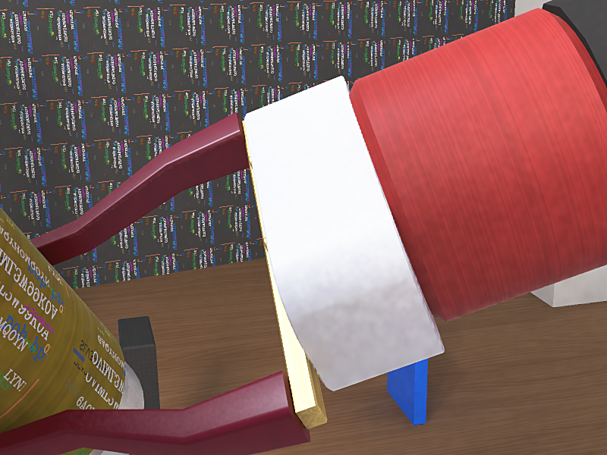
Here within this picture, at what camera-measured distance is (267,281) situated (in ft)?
11.177

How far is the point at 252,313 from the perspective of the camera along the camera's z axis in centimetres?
308.7

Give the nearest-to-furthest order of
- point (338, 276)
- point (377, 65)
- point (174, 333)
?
point (338, 276) < point (174, 333) < point (377, 65)

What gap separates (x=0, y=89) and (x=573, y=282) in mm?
2200

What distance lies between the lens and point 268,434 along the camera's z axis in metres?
0.200

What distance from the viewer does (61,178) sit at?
10.573ft

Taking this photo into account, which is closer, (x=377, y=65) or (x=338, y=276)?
(x=338, y=276)

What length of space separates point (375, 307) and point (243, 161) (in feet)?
0.320

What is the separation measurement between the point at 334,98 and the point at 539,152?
0.214 feet

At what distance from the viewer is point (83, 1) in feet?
10.153

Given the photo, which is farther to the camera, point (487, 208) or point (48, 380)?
point (48, 380)

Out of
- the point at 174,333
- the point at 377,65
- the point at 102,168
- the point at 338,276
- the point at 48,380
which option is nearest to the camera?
the point at 338,276

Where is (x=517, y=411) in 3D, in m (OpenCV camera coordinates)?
(0.601, 0.518, 2.373)

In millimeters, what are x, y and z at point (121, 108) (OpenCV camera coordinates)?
(-702, -459, 3255)

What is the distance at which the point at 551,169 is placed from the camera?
0.198m

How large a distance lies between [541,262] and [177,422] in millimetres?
98

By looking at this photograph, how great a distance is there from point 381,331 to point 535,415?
228.8cm

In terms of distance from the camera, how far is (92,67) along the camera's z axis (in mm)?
3169

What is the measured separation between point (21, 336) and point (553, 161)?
14.4cm

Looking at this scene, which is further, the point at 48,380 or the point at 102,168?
the point at 102,168

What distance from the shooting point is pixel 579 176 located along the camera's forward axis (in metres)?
0.198

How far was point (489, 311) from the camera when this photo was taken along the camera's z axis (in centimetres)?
307.8

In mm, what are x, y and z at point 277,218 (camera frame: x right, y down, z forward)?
(-7, -2, 215)
